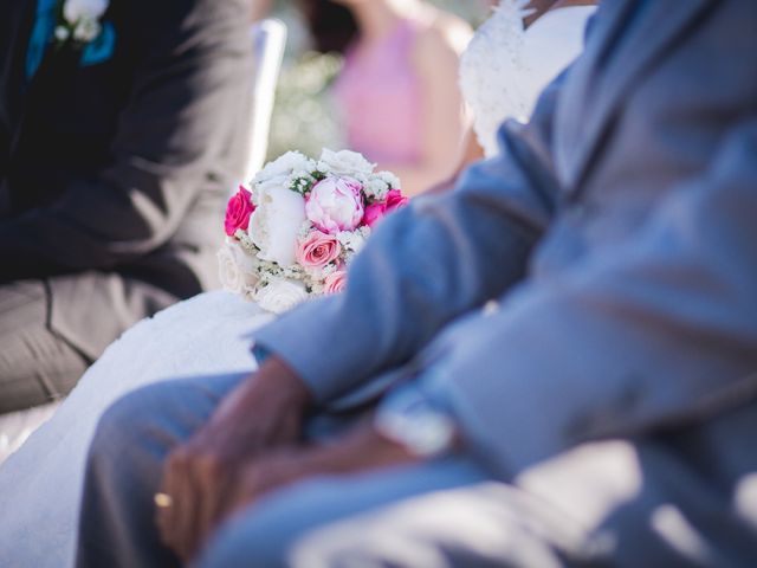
further back: the pink dress at column 383, row 99 or the bridal bouquet ... The pink dress
distance camera to the white chair at column 264, row 89 ... 2.42 metres
depth of point column 687, row 271 ... 1.12 metres
the white chair at column 264, row 89–point column 687, row 271 distance ... 1.41 metres
point column 324, row 408 vs point column 297, row 232 closest ... Point column 324, row 408
